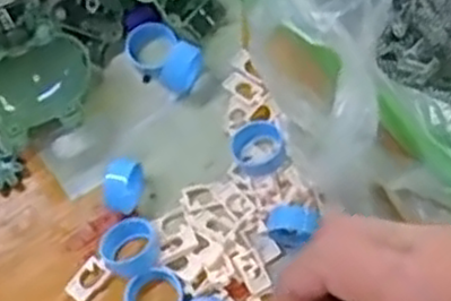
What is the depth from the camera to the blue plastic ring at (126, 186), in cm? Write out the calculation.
Edges: (123, 157), (123, 216)
Physical size parallel to the image plane ≈ 2.8 cm
Size in the image = 216 - 157 = 59 px
Focal length ≈ 800 px
Depth = focal length * physical size / size in the image = 800 * 2.8 / 59 = 38.0 cm
